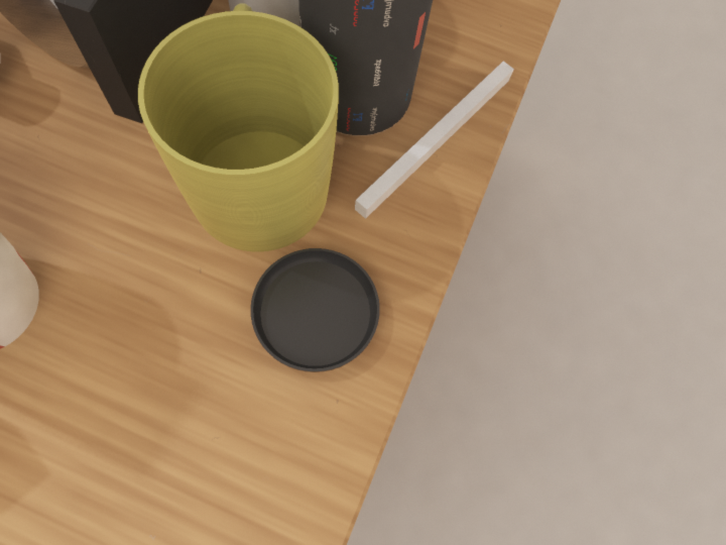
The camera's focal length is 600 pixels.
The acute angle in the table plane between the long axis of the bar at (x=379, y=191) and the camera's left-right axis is 48 deg.
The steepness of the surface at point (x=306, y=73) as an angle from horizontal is 88 deg.
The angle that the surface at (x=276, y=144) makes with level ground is 0 deg.
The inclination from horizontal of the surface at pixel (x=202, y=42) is 89 deg.
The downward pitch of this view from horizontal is 69 deg.
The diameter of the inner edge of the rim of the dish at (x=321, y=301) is 2.5 inches.
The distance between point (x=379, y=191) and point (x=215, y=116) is 3.9 inches.
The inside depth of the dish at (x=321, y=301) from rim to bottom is 0.3 inches.
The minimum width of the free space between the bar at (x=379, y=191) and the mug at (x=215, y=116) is 0.6 inches.
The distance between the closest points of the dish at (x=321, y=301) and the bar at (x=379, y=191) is 1.2 inches.
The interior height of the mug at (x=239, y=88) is 3.4 inches.
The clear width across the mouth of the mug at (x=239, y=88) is 3.2 inches.
